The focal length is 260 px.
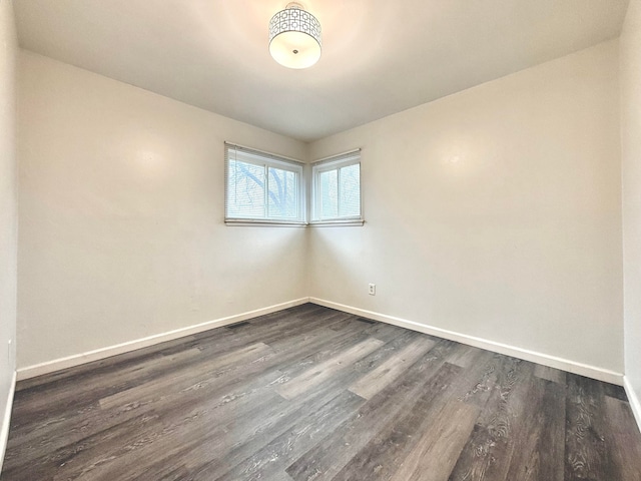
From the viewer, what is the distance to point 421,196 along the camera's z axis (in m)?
2.73

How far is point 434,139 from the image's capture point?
2629 millimetres

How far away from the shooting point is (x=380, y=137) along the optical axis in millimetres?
3055

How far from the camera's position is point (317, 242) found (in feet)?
12.4

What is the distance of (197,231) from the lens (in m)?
2.77

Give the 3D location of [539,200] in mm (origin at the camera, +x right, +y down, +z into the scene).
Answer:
(1720, -311, 2059)

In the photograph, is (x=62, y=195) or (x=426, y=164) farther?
(x=426, y=164)

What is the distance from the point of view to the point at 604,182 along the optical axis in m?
1.82

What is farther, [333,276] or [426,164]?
[333,276]

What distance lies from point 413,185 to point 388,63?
3.88 ft

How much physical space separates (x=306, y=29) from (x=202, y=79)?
4.02 feet

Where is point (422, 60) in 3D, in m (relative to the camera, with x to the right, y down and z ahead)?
(0.78, -1.38, 2.02)

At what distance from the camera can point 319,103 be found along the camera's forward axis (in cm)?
268

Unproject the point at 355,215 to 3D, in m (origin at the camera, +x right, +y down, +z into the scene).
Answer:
(0.44, -0.31, 3.32)

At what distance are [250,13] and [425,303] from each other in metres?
2.77

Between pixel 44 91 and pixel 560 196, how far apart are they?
12.9ft

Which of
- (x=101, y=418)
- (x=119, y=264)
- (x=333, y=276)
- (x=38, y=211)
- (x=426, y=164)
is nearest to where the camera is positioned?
(x=101, y=418)

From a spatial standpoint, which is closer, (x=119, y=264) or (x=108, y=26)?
(x=108, y=26)

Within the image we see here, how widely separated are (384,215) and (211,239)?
196 cm

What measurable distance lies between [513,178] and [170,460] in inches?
115

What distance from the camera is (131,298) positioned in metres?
2.35

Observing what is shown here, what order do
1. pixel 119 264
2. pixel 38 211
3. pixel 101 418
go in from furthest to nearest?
pixel 119 264 > pixel 38 211 > pixel 101 418

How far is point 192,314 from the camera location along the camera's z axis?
2740 millimetres
